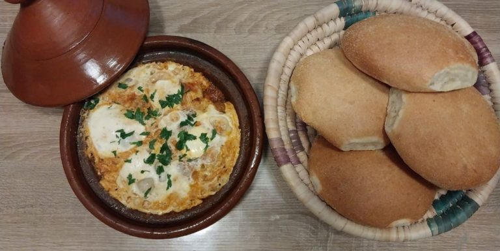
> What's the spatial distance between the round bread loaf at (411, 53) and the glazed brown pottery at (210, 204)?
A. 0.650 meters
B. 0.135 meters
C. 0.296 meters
C. 0.296 meters
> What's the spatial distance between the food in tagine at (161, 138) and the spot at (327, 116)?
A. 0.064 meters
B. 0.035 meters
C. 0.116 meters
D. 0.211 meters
D. 0.211 meters
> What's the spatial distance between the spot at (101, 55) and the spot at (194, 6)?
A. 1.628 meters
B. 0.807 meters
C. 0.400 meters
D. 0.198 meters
D. 0.198 meters
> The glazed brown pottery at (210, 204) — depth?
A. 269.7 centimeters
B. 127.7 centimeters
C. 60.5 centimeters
C. 60.5 centimeters
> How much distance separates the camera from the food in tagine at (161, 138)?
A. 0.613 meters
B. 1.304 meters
A. 0.613 meters
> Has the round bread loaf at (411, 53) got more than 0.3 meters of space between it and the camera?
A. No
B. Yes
B. Yes
